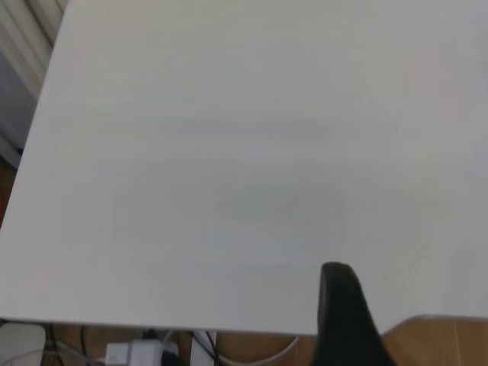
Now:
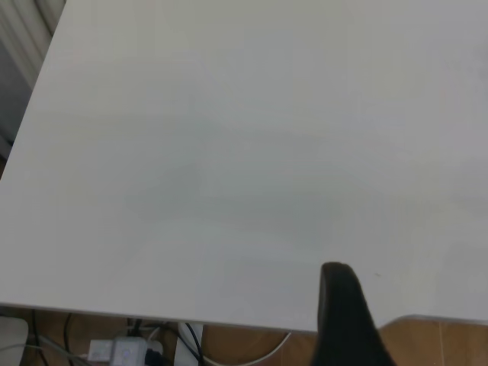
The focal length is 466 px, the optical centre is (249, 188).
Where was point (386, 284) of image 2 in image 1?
[394, 284]
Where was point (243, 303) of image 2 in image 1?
[251, 309]
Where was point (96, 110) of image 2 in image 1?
[98, 122]
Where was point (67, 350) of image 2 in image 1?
[85, 354]
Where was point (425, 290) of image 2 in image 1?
[434, 289]
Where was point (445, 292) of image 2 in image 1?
[454, 290]
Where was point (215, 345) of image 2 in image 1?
[230, 344]
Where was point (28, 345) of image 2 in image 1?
[46, 351]
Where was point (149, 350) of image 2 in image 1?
[164, 351]
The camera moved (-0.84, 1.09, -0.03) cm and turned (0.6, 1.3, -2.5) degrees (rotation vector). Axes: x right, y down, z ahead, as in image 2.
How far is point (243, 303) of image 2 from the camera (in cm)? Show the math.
Same point in image 1: (251, 309)
Lens distortion: small
Corrected for the turn = (251, 309) rotated by (-0.6, -1.3, 2.5) degrees = (235, 314)
Disparity in y = 314 - 303 = 11 px
Pixels from centre = 314 - 188 = 126 px
Depth = (focal length * move down - pixels from centre * move ahead) / disparity = (466 * 1.09 - 126 * (-0.03)) / 11 = (507.94 - (-3.78)) / 11 = 511.72 / 11 = 46.5 cm
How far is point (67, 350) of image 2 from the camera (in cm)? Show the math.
Same point in image 1: (85, 354)
Lens distortion: small
Corrected for the turn = (85, 354) rotated by (-0.6, -1.3, 2.5) degrees = (65, 353)
Disparity in y = 353 - 350 = 3 px, too small to triangulate
Estimated depth ~ 147.2 cm
